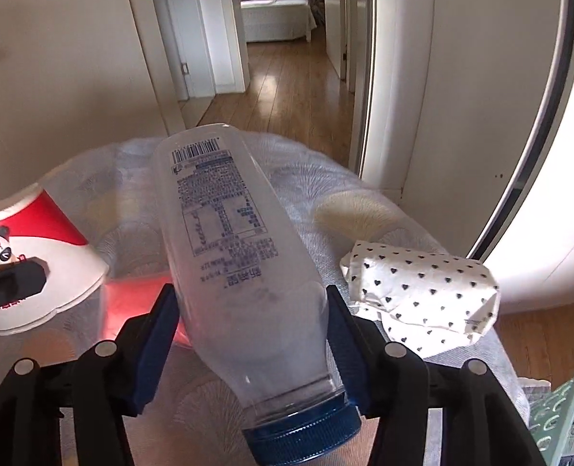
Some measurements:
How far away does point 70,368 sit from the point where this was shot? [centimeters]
5.9 centimeters from the camera.
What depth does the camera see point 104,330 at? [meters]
The depth is 0.143 meters.
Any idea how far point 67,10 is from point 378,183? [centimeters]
Best guess: 121.8 centimeters.
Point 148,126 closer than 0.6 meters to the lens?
nope
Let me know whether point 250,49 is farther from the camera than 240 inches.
nope
